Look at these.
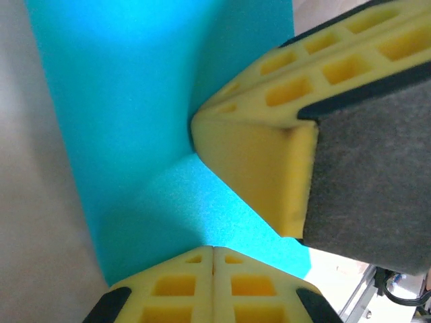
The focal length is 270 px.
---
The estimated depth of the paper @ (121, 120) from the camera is 7 cm.
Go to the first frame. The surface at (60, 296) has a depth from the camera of 6 cm.
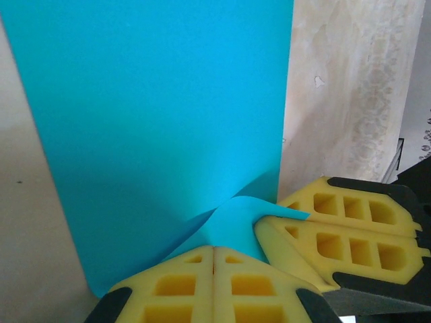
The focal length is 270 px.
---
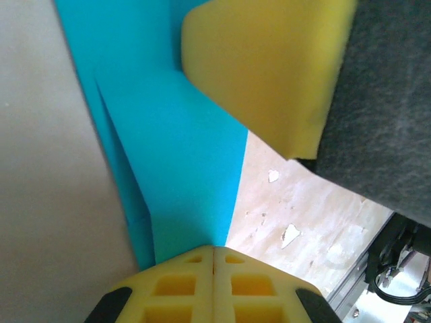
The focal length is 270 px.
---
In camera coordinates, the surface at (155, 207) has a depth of 7 cm.
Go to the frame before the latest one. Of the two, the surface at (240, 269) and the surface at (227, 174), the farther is the surface at (227, 174).
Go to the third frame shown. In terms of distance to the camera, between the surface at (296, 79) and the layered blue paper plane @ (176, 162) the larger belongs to the layered blue paper plane @ (176, 162).
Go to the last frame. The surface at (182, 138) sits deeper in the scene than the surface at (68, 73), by 2 cm.
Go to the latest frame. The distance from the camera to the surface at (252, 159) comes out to 10 cm.
